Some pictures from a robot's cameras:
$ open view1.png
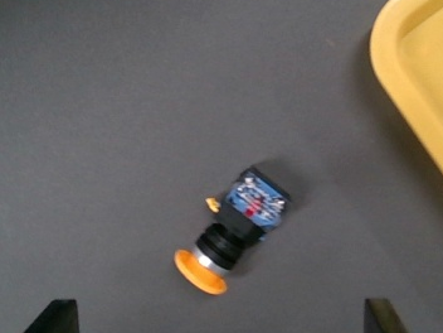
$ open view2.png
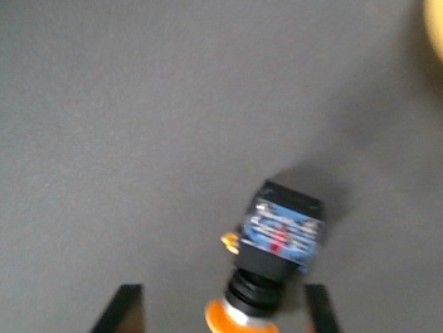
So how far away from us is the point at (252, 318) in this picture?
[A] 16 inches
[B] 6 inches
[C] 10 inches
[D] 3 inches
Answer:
C
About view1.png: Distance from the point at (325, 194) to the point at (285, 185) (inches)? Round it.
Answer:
1 inch
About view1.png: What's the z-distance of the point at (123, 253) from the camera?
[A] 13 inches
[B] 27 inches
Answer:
A
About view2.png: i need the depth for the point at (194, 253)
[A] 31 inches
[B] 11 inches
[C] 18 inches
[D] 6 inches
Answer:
B
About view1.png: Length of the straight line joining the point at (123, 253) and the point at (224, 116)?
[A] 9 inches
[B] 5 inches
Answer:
B
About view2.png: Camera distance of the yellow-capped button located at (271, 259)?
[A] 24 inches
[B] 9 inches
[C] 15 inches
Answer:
B
